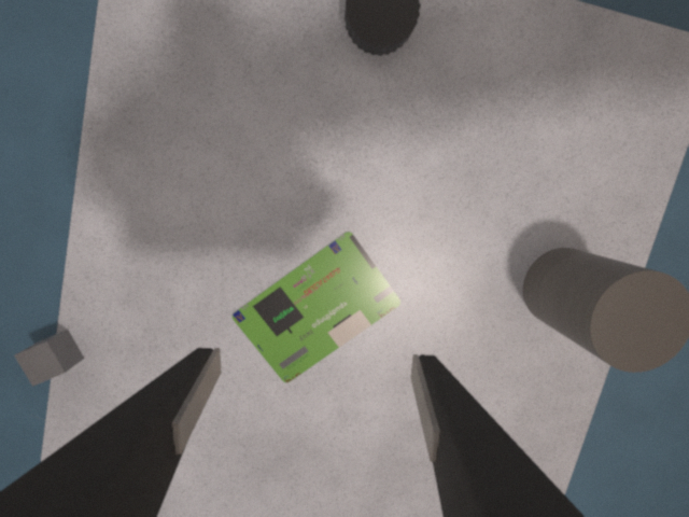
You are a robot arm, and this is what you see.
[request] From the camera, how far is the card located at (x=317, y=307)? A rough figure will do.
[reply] Around 0.25 m.
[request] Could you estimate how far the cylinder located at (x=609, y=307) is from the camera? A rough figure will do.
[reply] Around 0.19 m.
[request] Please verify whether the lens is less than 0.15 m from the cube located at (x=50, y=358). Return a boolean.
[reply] False
